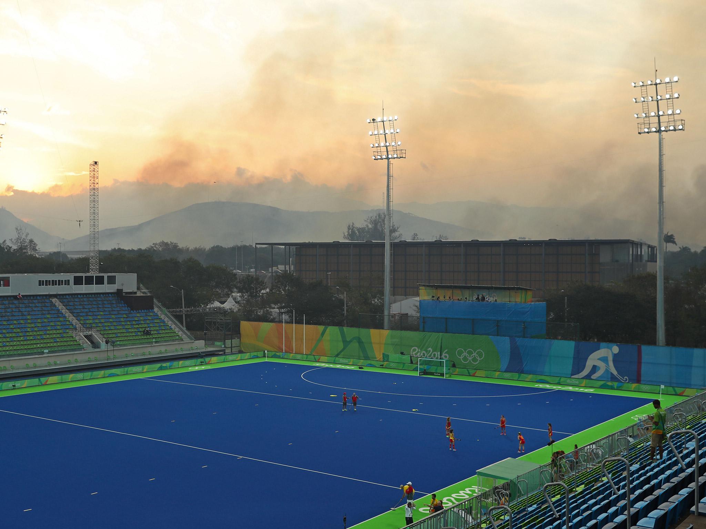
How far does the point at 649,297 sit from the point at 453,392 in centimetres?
3768

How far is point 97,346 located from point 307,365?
19.4 m

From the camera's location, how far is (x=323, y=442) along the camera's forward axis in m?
34.4

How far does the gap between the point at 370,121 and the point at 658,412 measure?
52.3m

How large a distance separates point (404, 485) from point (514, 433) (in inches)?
512

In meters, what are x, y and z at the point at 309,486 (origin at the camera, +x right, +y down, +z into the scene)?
(-1.71, 8.80, 26.91)

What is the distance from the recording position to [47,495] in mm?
25797

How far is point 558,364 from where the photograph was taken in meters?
53.2

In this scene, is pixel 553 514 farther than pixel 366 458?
No

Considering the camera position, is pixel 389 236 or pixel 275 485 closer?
pixel 275 485

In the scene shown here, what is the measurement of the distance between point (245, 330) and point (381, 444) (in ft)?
136

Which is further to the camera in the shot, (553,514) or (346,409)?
(346,409)

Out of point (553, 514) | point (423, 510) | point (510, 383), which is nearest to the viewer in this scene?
point (553, 514)

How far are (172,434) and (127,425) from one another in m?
4.01

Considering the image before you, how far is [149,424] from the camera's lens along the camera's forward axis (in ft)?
126

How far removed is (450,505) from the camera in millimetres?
24391

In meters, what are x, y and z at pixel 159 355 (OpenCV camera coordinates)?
(-18.47, 8.75, 64.94)

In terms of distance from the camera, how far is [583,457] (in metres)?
24.0

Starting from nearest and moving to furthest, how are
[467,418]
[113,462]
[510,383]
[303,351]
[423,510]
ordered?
1. [423,510]
2. [113,462]
3. [467,418]
4. [510,383]
5. [303,351]

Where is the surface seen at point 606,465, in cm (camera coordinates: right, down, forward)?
(732, 582, 1964)

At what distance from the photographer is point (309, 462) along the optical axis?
30484 millimetres

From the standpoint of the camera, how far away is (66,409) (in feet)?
142

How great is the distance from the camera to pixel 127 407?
1722 inches
